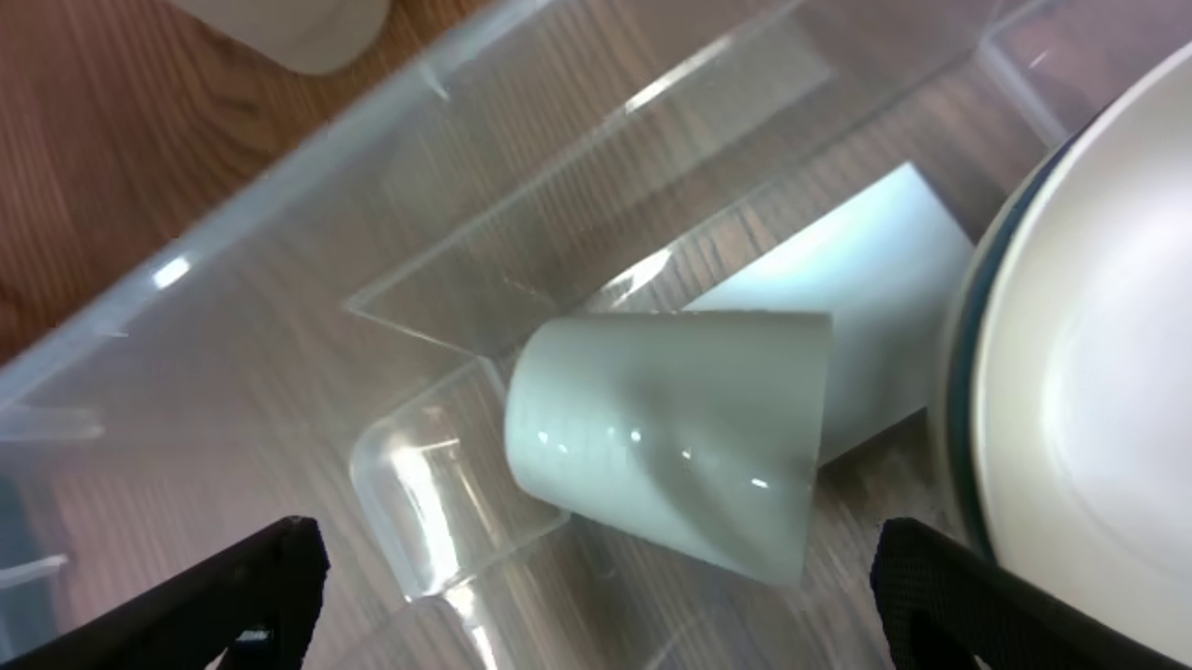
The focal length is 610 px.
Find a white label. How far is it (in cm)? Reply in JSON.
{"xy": [857, 280], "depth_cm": 21.0}
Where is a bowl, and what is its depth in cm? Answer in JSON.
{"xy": [1101, 373], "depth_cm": 17.4}
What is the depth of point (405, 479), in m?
0.245
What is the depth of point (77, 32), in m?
0.314
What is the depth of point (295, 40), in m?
0.246
